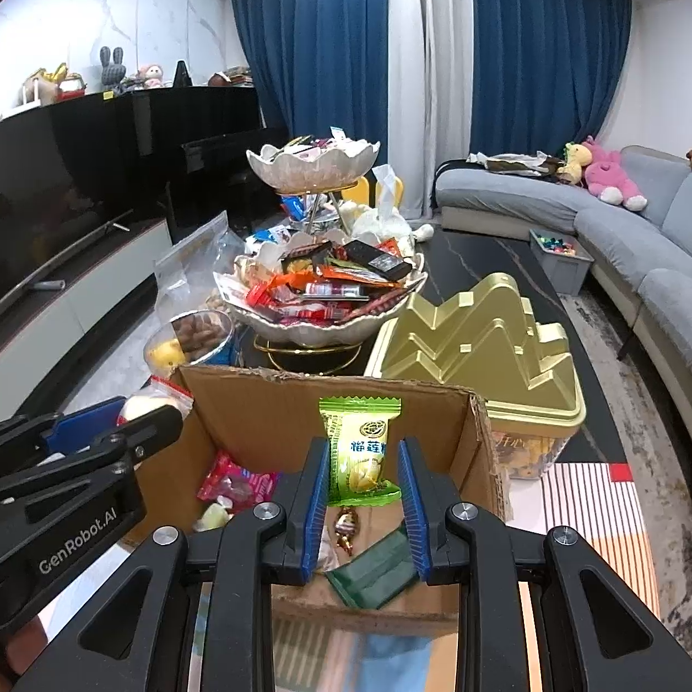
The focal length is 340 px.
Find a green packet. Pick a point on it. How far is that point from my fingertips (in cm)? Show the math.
Where the fingertips would meet: at (367, 448), depth ≈ 12.9 cm
Green packet: at (361, 450), depth ≈ 11.9 cm
Ahead = object depth − fingertip depth = 11.9 − 12.9 = -1.0 cm
Right of the fingertips ≈ -0.2 cm
Down from the fingertips ≈ -0.2 cm
Distance = √(ahead² + right² + down²) = √((-1.0)² + (-0.2)² + (-0.2)²) = 1.0 cm
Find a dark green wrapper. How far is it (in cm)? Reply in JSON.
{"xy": [376, 574], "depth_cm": 23.7}
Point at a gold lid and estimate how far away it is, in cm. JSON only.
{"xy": [481, 340], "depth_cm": 25.8}
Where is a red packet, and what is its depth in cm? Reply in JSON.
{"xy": [238, 480], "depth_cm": 27.9}
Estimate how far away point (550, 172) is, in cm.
161.4
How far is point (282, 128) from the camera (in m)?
2.028
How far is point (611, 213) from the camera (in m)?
1.272
